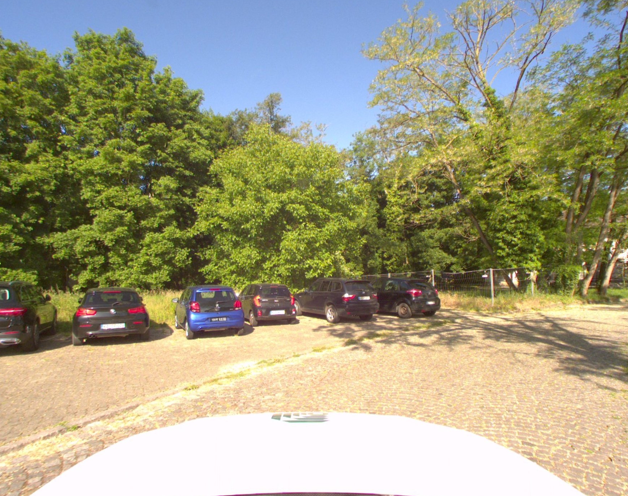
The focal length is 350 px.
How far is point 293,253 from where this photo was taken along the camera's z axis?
19.1 metres

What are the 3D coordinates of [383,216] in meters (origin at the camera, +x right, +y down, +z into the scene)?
(8.42, -3.74, 44.15)

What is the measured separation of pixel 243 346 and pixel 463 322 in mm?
8361

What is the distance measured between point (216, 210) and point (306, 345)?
13995 millimetres

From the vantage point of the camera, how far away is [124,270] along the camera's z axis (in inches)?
815

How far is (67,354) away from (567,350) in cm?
1078

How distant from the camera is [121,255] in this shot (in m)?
20.3

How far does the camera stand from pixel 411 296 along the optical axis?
14027 mm

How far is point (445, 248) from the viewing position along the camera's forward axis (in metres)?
44.5

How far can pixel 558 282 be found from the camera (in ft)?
65.9

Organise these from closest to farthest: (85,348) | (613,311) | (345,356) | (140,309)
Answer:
(345,356) → (85,348) → (140,309) → (613,311)

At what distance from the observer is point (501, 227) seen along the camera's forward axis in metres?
19.3

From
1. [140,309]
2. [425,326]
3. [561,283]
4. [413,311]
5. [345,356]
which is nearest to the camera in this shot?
[345,356]

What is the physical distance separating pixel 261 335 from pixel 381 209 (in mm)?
38028

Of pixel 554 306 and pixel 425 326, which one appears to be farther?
pixel 554 306

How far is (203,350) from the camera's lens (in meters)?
7.67

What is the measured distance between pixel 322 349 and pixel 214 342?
2.85 m

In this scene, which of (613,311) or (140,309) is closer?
(140,309)

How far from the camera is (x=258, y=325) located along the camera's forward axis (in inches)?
469

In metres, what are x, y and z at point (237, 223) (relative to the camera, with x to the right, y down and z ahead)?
(-4.56, -1.41, 20.63)

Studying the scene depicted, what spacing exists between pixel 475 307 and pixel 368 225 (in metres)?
18.9

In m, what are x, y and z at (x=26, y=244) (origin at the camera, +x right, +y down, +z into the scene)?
(-17.14, -0.21, 19.92)

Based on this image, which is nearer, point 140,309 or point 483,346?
point 483,346
